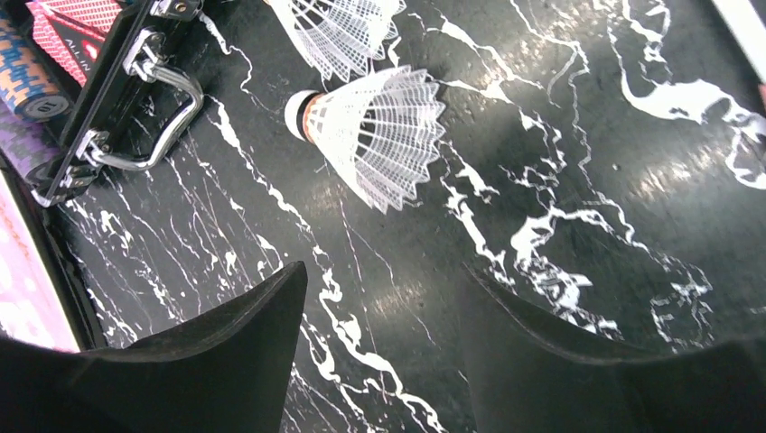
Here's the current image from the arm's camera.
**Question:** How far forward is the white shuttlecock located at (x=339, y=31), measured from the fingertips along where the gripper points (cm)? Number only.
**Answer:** 12.0

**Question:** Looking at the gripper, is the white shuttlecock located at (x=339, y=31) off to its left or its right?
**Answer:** left

